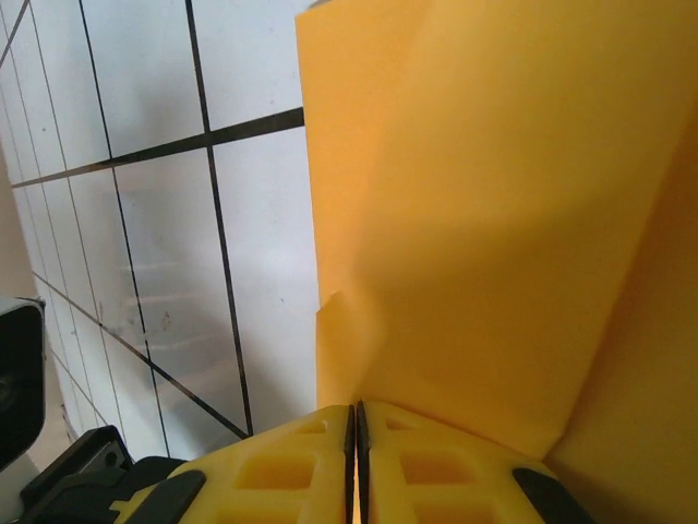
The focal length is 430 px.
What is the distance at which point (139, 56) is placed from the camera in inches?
5.90

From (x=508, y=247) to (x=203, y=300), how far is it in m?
0.118

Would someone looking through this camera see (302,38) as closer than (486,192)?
No

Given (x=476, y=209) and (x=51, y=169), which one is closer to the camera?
(x=476, y=209)

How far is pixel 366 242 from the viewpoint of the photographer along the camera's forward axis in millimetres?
82

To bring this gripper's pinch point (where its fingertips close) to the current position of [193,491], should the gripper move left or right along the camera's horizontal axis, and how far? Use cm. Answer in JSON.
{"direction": "left", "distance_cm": 2.3}

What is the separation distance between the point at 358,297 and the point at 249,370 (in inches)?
2.61

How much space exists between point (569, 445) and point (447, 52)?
0.061 meters

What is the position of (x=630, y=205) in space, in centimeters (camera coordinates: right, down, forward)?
(3.3, -0.7, 5.0)

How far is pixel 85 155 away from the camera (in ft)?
0.746

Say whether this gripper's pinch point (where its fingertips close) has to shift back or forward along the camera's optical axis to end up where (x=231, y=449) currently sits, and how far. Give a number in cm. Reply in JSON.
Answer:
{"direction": "back", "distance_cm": 2.2}

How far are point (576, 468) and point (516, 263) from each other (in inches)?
1.25

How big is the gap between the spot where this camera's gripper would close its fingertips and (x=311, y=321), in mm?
27

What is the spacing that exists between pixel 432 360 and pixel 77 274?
0.315 meters

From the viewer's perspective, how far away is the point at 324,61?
0.083 metres

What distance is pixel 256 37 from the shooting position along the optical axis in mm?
99

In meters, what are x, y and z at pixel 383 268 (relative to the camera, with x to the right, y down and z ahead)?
(0.006, 0.000, 0.081)

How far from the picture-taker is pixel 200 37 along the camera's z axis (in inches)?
4.59

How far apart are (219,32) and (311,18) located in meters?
0.039

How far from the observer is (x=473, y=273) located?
0.221 ft

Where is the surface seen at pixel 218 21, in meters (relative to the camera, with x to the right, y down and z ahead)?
(-0.033, -0.062, 0.109)

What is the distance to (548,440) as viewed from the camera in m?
0.065

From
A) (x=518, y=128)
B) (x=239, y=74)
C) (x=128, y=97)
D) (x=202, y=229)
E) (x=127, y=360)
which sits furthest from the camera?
(x=127, y=360)

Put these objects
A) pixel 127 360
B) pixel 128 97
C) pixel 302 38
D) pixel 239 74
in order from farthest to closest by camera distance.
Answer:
1. pixel 127 360
2. pixel 128 97
3. pixel 239 74
4. pixel 302 38

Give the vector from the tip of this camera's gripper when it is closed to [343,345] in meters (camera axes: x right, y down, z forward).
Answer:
(-0.003, -0.017, 0.001)

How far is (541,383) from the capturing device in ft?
0.209

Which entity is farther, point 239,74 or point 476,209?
point 239,74
